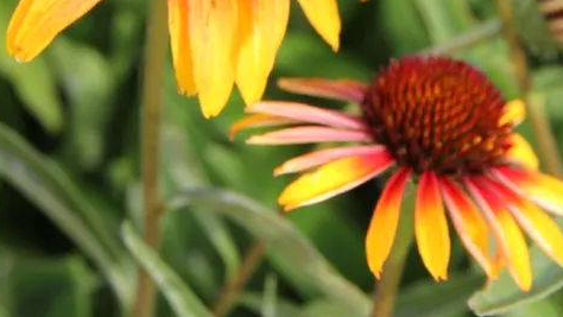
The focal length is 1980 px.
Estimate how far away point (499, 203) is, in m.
0.35
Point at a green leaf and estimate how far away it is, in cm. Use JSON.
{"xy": [279, 242], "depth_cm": 37.5}
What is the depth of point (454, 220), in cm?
34.4
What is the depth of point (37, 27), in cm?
32.3
